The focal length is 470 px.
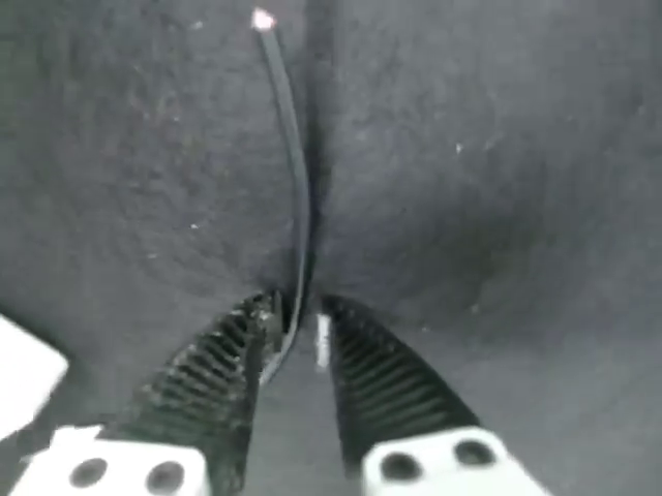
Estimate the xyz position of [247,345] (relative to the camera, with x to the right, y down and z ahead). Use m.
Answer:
(-0.017, 0.023, 0.104)

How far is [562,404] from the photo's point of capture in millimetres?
130

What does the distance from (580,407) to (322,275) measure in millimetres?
84

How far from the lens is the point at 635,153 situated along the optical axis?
0.089 metres

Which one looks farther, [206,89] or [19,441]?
[19,441]

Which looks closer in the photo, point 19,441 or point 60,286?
point 60,286

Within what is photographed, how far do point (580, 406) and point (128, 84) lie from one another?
137mm

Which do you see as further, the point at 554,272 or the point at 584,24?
the point at 554,272

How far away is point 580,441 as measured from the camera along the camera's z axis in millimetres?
139

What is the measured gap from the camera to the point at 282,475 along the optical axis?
156mm

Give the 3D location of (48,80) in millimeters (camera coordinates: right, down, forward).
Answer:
(-50, -29, 85)

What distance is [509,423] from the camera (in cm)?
13.5

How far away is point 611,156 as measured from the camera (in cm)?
8.9

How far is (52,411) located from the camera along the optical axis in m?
0.142

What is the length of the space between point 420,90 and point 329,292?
0.050 metres

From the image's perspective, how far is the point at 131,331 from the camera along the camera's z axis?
0.395 ft

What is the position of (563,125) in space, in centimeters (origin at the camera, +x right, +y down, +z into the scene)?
(4.3, -2.1, 8.6)

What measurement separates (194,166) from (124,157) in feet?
0.045

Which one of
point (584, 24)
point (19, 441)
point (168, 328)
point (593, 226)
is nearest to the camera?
point (584, 24)

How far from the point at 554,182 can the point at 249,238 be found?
6.3 cm

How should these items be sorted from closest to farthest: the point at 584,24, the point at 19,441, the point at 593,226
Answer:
the point at 584,24 → the point at 593,226 → the point at 19,441

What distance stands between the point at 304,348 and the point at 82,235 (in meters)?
0.059

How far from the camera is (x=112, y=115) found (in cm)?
8.8
